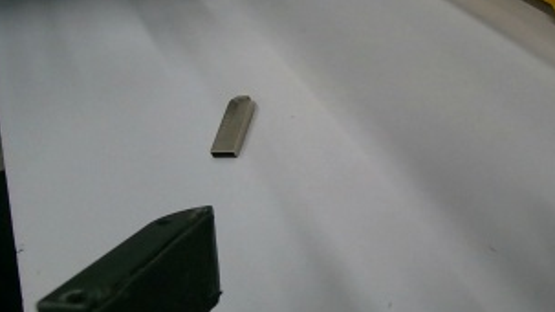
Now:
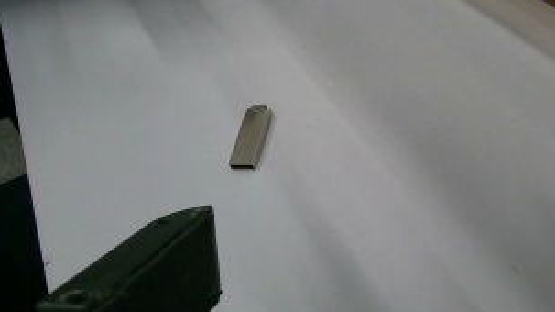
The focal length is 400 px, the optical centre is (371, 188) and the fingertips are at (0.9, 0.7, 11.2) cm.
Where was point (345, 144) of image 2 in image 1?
[327, 133]
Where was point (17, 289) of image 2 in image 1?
out of view
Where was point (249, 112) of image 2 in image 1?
[232, 103]
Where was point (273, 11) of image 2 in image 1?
[262, 10]
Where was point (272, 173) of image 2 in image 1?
[254, 161]
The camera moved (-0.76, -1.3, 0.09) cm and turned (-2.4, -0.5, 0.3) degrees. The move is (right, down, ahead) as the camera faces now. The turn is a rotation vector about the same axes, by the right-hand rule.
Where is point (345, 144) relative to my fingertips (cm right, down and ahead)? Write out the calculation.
Same point in image 1: (327, 133)
Lens distortion: small
With the camera's turn undone = (327, 133) rotated by (2.4, 0.5, -0.3) degrees = (330, 116)
Shift in y = 116 - 144 = -28 px
Pixels from centre = 116 - 188 = -72 px
Depth = (focal length × move down - pixels from centre × move ahead) / shift = (400 × (-1.3) - (-72) × 0.09) / (-28) = (-520 - (-6.48)) / (-28) = -513.52 / (-28) = 18.3 cm
Right of the camera = (x - centre x) × depth / focal length = (345 - 371) × 18.3 / 400 = -1.2 cm
Down from the camera = (y - centre y) × depth / focal length = (144 - 188) × 18.3 / 400 = -2.0 cm
From the fingertips = (right, down, depth) - fingertips = (-1.2, -2.0, 18.3) - (0.9, 0.7, 11.2) = (-2.1, -2.7, 7.1) cm
If I closed now, would that point be between the fingertips? no
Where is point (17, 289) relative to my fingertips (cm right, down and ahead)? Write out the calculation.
Same point in image 1: out of view, so can't triangulate
Estimated depth ≈ 23.0 cm
Right of the camera ≈ -20.6 cm
Down from the camera ≈ 5.8 cm
From the fingertips = (right, down, depth) - fingertips = (-20.6, 5.8, 23.0) - (0.9, 0.7, 11.2) = (-21.5, 5.1, 11.8) cm
If I closed now, would that point be between the fingertips? no
